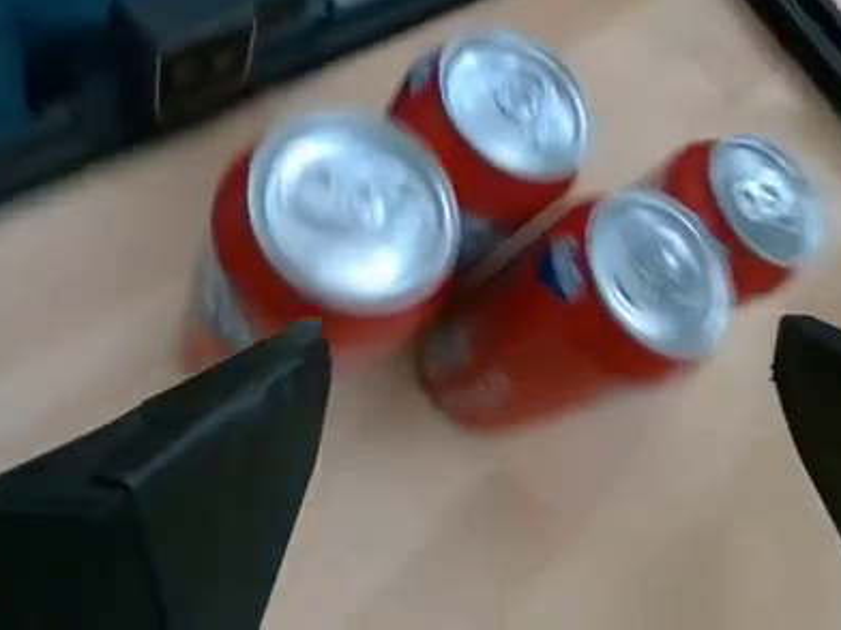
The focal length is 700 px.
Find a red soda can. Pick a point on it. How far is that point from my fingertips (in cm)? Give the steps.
Where the fingertips would meet: at (556, 365), depth ~ 10.9 cm
Red soda can: at (333, 241), depth ~ 16.2 cm
Forward = object depth - fingertip depth = 16.2 - 10.9 = 5.3 cm
Right of the fingertips ~ -4.6 cm
Down from the fingertips ~ -2.0 cm
Distance = sqrt(forward**2 + right**2 + down**2) = sqrt(5.3**2 + (-4.6)**2 + (-2.0)**2) = 7.3 cm
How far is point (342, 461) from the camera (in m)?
0.266
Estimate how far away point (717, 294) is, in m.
0.219
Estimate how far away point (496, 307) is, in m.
0.235
